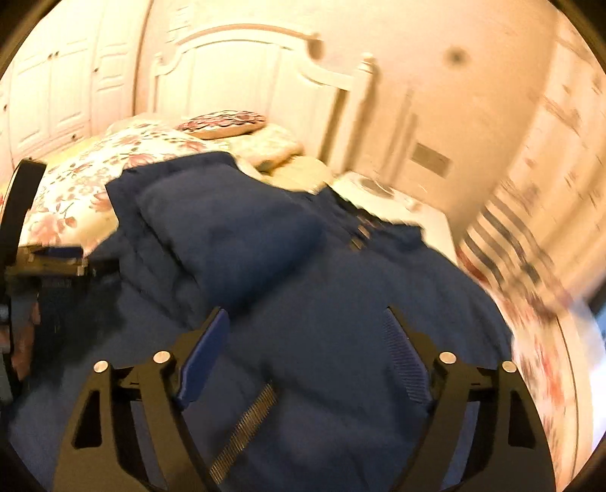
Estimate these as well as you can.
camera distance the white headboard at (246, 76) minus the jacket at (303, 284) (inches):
28.9
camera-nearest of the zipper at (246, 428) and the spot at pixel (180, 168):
zipper at (246, 428)
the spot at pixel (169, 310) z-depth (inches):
6.6
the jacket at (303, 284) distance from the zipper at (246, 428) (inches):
4.9
